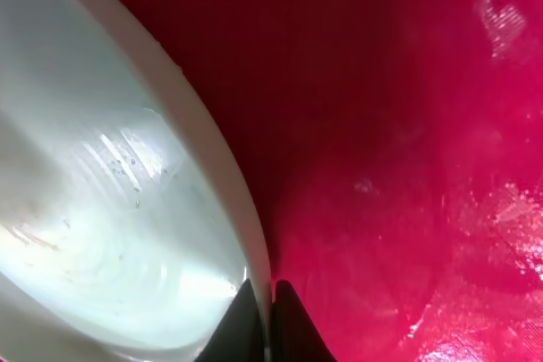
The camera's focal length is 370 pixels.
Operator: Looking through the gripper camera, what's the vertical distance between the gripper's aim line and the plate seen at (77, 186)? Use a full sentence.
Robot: To line the gripper up with the plate seen at (77, 186) in its own frame, it must move 14 mm up.
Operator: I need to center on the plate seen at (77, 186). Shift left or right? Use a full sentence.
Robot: To reach the plate seen at (77, 186), the hand has to go left.
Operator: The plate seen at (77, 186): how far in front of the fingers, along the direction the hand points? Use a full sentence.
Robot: The forward offset of the plate seen at (77, 186) from the gripper's fingertips along the approach axis is 33 mm.
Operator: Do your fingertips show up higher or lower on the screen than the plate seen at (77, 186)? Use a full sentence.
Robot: The fingertips are lower in the frame.
